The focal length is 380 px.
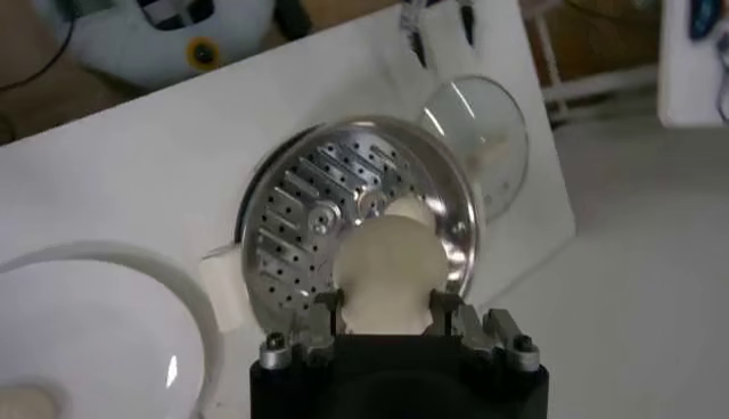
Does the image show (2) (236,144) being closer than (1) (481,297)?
Yes

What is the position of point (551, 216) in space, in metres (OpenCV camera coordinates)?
(0.418, 0.007, 0.858)

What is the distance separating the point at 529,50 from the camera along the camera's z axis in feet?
2.618

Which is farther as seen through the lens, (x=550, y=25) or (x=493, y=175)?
(x=550, y=25)

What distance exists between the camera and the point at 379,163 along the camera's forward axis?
500 millimetres

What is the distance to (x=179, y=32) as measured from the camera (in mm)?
960

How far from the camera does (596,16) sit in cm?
190.6

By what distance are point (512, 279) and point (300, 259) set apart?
53.8cm

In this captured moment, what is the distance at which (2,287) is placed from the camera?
0.445m

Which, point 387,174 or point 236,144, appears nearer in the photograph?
point 387,174

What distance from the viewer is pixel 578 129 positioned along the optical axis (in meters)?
1.669

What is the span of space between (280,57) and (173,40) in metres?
0.558

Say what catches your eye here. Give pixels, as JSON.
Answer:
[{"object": "bun", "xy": [385, 271]}]

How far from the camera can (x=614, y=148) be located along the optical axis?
4.190ft

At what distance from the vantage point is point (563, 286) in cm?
74.2

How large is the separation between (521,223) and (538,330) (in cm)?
24.6

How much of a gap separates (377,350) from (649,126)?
1.576 meters

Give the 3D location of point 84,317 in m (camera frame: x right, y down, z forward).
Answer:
(-0.372, 0.135, 0.490)
